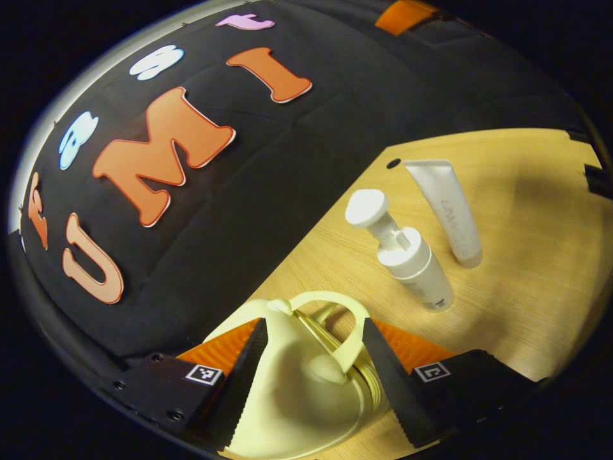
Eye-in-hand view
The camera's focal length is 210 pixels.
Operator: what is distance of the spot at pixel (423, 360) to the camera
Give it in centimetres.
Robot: 7.5
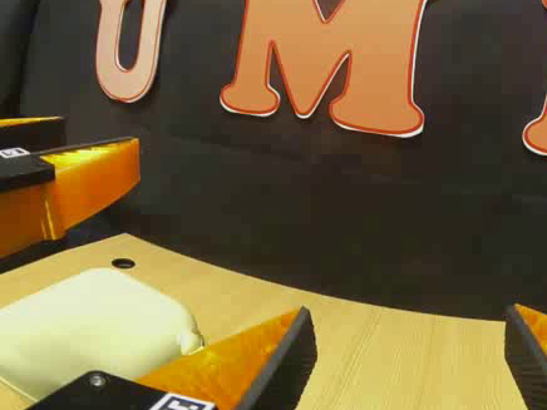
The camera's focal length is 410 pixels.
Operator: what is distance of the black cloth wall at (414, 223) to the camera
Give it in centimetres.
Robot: 64.6
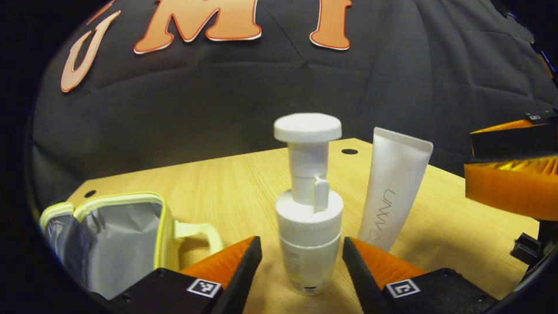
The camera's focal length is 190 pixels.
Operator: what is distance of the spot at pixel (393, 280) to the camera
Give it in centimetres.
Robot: 5.9
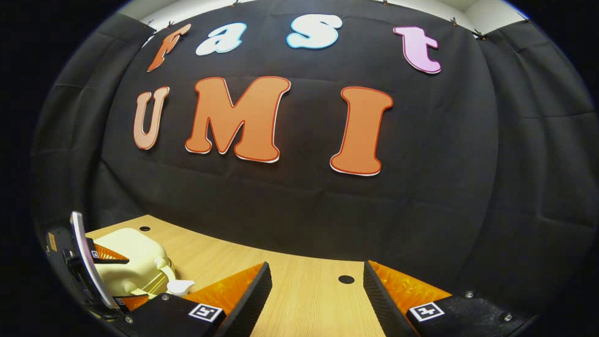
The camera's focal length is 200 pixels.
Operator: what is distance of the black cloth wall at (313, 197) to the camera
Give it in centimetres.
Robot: 61.6
